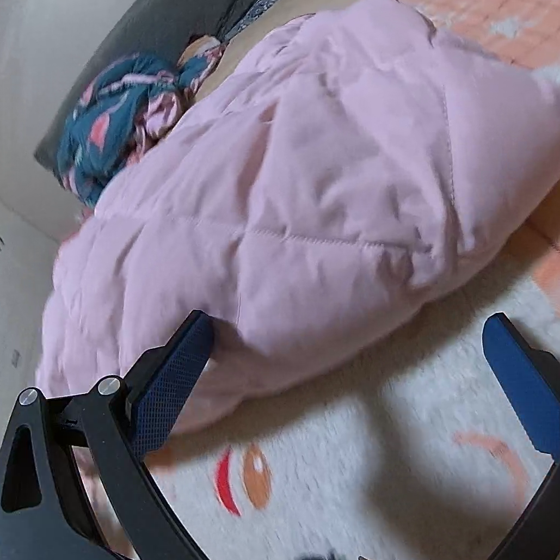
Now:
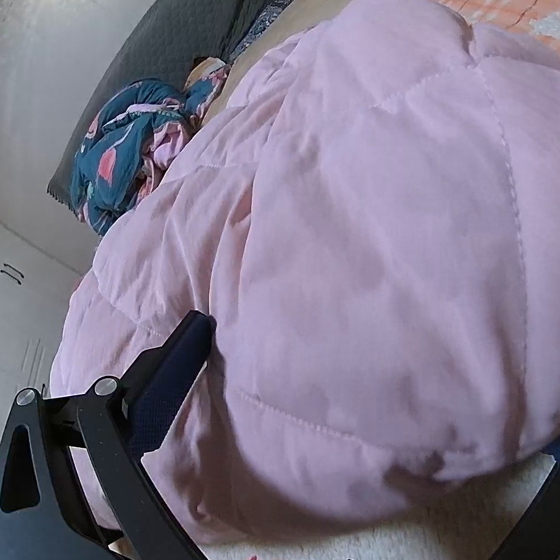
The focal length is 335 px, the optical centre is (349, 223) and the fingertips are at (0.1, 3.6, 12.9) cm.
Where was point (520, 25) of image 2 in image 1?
[482, 25]
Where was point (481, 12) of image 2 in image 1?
[455, 14]
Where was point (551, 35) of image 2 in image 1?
[504, 34]
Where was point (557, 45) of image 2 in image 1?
[507, 42]
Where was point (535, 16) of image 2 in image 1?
[496, 18]
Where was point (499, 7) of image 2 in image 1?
[469, 10]
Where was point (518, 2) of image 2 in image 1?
[485, 7]
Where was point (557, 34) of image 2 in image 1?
[509, 33]
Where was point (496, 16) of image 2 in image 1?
[465, 17]
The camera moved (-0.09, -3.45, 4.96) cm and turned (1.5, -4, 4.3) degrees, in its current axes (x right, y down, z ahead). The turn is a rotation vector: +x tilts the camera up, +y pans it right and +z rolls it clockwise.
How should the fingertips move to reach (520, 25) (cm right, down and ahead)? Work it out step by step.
In image 1: (482, 25)
Lens distortion: too large to triangulate
Estimated depth ~ 17.7 cm
Right of the camera ~ 11.7 cm
Down from the camera ~ -13.5 cm
Offset = (right, down, depth) - fingertips = (11.7, -13.5, 17.7) - (0.1, 3.6, 12.9) = (11.6, -17.1, 4.8) cm
Between the fingers? no
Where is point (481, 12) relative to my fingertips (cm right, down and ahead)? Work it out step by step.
In image 1: (455, 14)
Lens distortion: too large to triangulate
Estimated depth ~ 21.6 cm
Right of the camera ~ 10.7 cm
Down from the camera ~ -17.1 cm
Offset = (right, down, depth) - fingertips = (10.7, -17.1, 21.6) - (0.1, 3.6, 12.9) = (10.6, -20.7, 8.7) cm
Between the fingers? no
